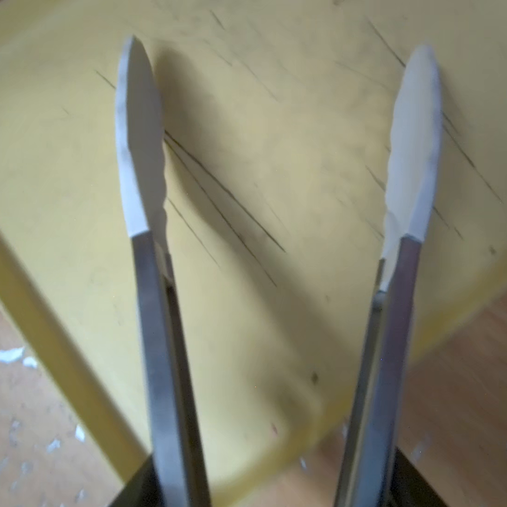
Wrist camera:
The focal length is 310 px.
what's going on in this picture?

two gripper fingers with pale tips are held open over an empty-looking yellow tray with dark scratches, sitting on a brownish surface with some white flecks on it.

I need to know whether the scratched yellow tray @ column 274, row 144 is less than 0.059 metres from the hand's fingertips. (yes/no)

no

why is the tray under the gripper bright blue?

it's not blue, the tray is a pale yellow.

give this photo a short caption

open gripper above a scratched yellow tray

